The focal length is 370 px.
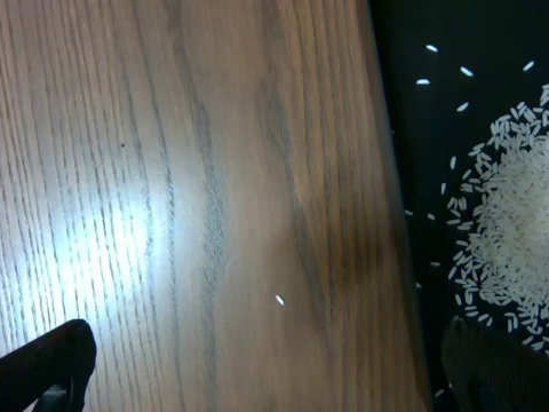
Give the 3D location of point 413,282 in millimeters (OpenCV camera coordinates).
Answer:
(75, 41, 202)

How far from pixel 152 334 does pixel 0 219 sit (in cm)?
10.6

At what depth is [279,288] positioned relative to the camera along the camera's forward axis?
0.668 ft

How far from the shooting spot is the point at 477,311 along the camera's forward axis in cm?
20.0

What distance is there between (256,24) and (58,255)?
16.6 cm

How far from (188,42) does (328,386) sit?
0.20m

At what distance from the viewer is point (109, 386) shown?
0.21 m

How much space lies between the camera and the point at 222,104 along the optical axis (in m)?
0.20

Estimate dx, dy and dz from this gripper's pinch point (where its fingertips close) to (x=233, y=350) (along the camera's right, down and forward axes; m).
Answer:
(-0.020, 0.046, 0.110)

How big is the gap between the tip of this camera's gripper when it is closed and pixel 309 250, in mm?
110

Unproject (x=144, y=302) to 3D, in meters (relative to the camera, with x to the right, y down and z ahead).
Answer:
(-0.072, 0.054, 0.205)

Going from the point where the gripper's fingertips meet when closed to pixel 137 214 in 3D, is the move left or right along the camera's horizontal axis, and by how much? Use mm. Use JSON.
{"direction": "left", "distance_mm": 73}

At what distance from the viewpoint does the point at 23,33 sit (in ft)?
0.65

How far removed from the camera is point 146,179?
0.660ft

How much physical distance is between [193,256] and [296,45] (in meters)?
0.13

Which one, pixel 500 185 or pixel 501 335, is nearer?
pixel 501 335

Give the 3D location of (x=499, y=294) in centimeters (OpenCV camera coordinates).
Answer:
(12.1, 4.8, 20.0)

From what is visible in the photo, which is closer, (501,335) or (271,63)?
(501,335)

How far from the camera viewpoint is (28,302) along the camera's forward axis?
205 millimetres

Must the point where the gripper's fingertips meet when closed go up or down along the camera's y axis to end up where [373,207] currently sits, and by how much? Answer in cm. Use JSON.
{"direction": "up", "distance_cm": 3.3}

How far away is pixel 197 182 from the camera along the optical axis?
20.1 centimetres

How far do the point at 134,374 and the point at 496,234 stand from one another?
0.21 m

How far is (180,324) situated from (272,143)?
11.2 cm

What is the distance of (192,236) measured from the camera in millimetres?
202
